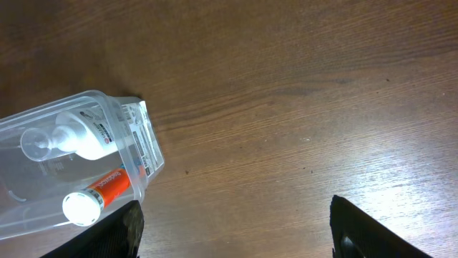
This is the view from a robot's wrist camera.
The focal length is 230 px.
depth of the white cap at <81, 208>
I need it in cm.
20 centimetres

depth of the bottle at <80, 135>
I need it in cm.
23 centimetres

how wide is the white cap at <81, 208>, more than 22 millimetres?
yes

